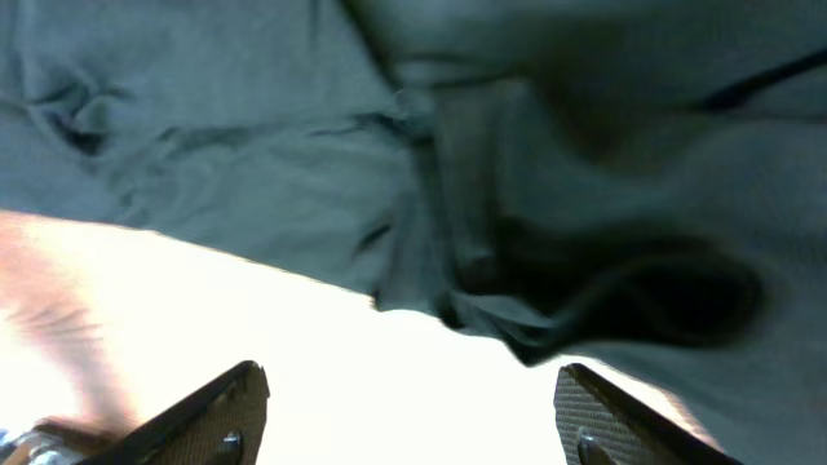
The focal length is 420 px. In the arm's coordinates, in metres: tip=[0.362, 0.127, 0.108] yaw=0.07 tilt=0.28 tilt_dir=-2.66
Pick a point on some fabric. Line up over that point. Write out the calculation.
Fabric: at (458, 155)
Spot straight below the gripper: (457, 239)
Offset right in the image ≈ -0.003 m
Offset up in the image ≈ 0.027 m
Image right, in the arm's axes = (cos(yaw), sin(yaw)) = (cos(0.07), sin(0.07)) = (0.998, 0.070)
Image up, in the arm's axes = (-sin(yaw), cos(yaw)) = (-0.070, 0.998)
Move = offset right * image right + offset up * image up = -0.003 * (0.998, 0.070) + 0.027 * (-0.070, 0.998) = (-0.005, 0.027) m
New position = tip + move = (0.362, 0.127) + (-0.005, 0.027) = (0.357, 0.154) m
Distance to move = sqrt((-0.005)^2 + 0.027^2) = 0.027 m
Already lined up (within 0.02 m)? 0.027 >= 0.02, so no
